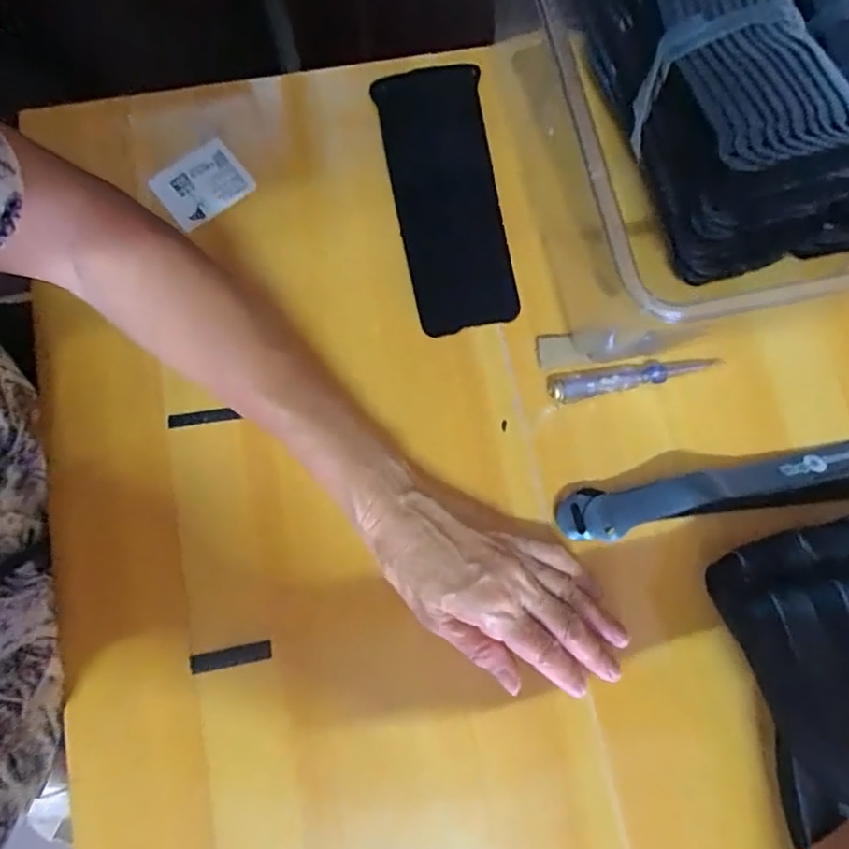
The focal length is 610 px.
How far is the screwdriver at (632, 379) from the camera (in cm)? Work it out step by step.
Edge pixels: (547, 389), (718, 362)
Physical size parallel to the image plane ~ 11.2 cm
Size in pixels = sqrt((718 - 547)**2 + (389 - 362)**2) = 173 px
Distance from the camera = focal length * physical size / size in pixels = 610 * 11.2 / 173 = 39.5 cm
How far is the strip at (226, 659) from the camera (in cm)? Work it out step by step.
Edge pixels: (189, 665), (272, 648)
Physical size parallel to the image plane ~ 5.0 cm
Size in pixels = sqrt((272 - 189)**2 + (665 - 648)**2) = 85 px
Distance from the camera = focal length * physical size / size in pixels = 610 * 5.0 / 85 = 35.9 cm
